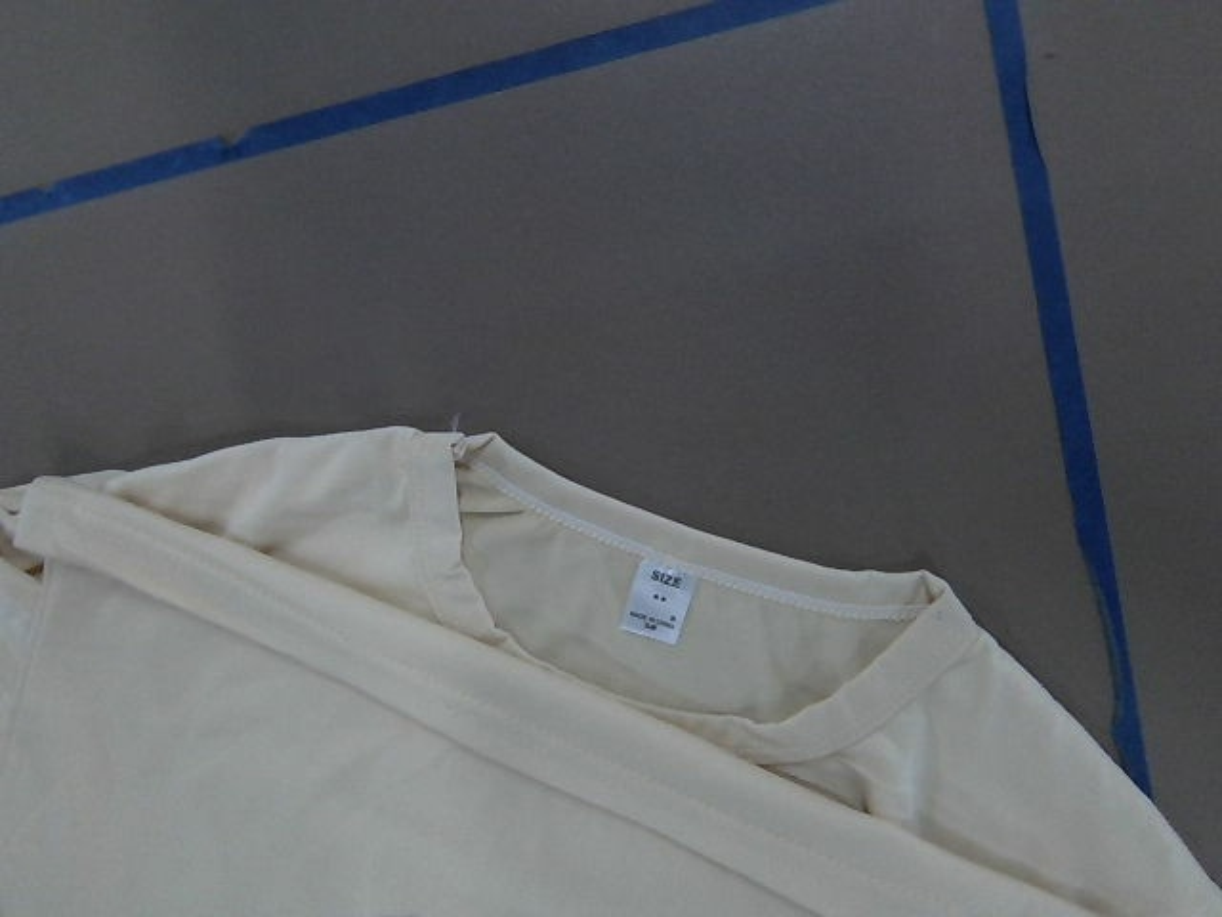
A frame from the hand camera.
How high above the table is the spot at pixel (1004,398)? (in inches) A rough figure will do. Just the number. 0
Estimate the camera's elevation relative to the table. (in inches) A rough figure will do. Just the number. 12
